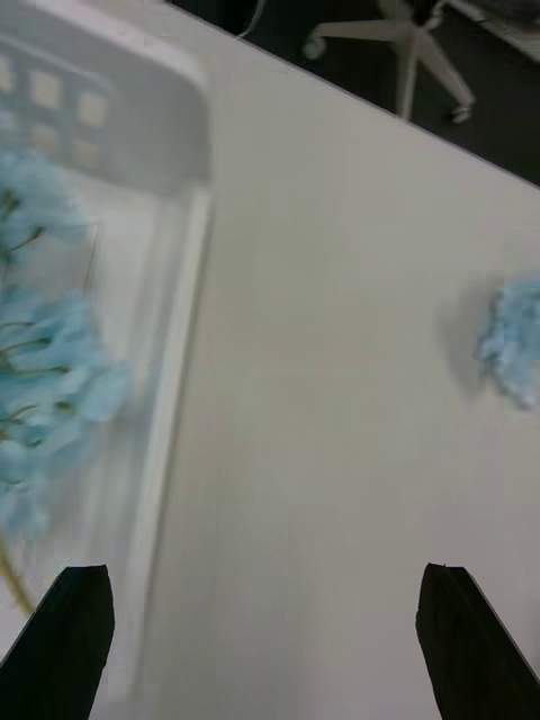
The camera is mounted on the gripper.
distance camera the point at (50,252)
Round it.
Approx. 31 cm.
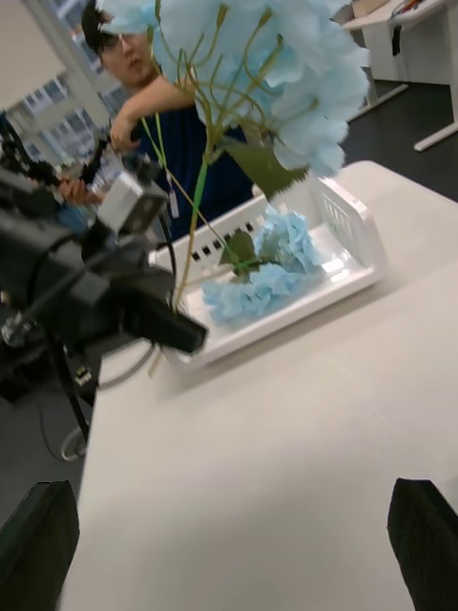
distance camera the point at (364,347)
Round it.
Approx. 50 cm.
